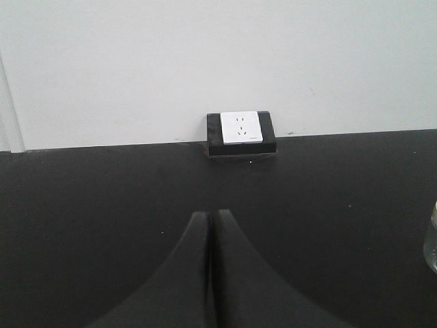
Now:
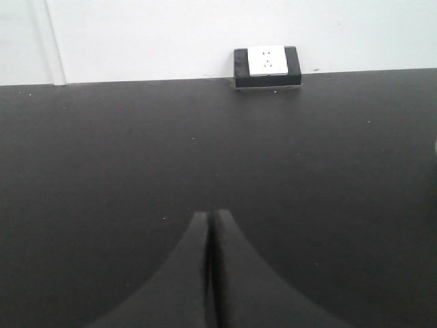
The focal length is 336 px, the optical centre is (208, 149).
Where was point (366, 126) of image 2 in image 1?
[347, 209]
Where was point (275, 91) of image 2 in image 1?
[250, 161]
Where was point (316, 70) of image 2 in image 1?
[290, 134]
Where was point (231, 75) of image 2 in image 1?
[205, 139]
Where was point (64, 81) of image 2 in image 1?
[22, 148]
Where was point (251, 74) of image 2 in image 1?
[225, 142]
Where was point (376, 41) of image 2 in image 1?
[348, 105]
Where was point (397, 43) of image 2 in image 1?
[369, 107]
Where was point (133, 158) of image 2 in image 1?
[93, 263]
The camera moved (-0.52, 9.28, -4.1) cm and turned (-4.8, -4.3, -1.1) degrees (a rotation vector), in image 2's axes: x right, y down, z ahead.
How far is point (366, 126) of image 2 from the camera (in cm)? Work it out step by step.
Same point in image 1: (347, 209)
Lens distortion: small
Corrected for the turn = (347, 209) rotated by (4.8, 4.3, 1.1) degrees = (375, 185)
Parallax in y = 185 - 126 = 59 px
Pixels from centre = 185 - 149 = 36 px
Depth = (focal length · move down - pixels from centre · move ahead) / parallax = (336 · 9.28 - 36 · (-4.1)) / 59 = (3118.08 - (-147.6)) / 59 = 3265.68 / 59 = 55.4 cm
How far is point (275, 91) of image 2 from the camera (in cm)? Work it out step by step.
Same point in image 1: (250, 161)
Lens distortion: small
Corrected for the turn = (250, 161) rotated by (4.8, 4.3, 1.1) degrees = (276, 134)
Parallax in y = 134 - 91 = 43 px
Pixels from centre = 134 - 149 = -15 px
Depth = (focal length · move down - pixels from centre · move ahead) / parallax = (336 · 9.28 - (-15) · (-4.1)) / 43 = (3118.08 - 61.5) / 43 = 3056.58 / 43 = 71.1 cm
